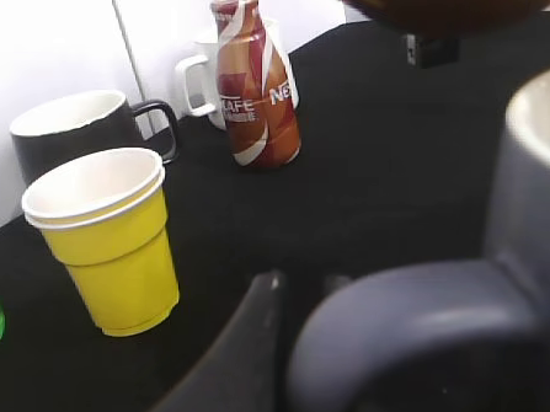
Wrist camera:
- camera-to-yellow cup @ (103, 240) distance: 30.1 cm
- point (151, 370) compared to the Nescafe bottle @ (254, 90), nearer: point (151, 370)
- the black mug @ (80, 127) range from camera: 40.4 cm
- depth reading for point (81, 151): 40.7 cm
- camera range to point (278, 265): 36.1 cm
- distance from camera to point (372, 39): 73.8 cm
